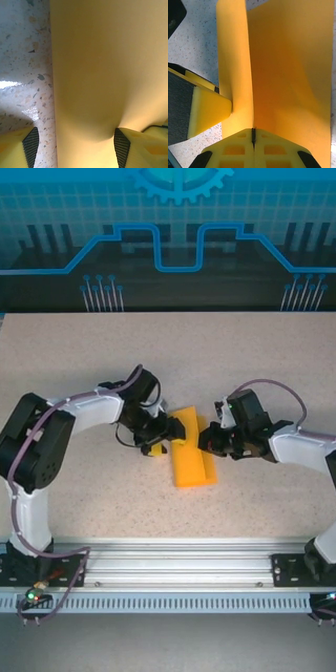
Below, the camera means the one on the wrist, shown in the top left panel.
To line up with the paper at x=109, y=67, the gripper must shift right.
The up/down offset of the paper at x=109, y=67 from the tool axis, in the gripper's own frame, is 4.8 centimeters up.
